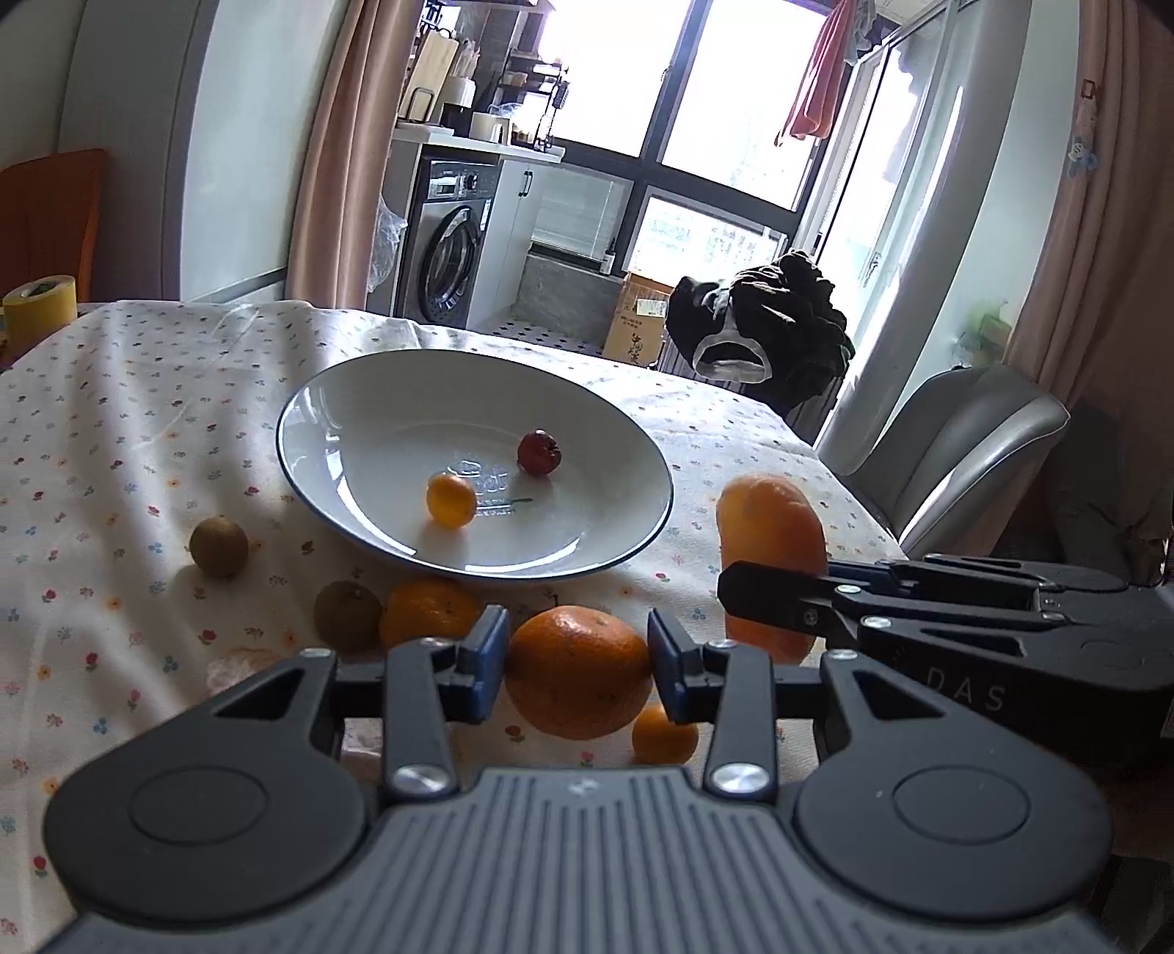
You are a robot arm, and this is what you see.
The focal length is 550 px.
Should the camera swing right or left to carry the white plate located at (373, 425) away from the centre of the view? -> right
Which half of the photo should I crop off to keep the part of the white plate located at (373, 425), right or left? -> right
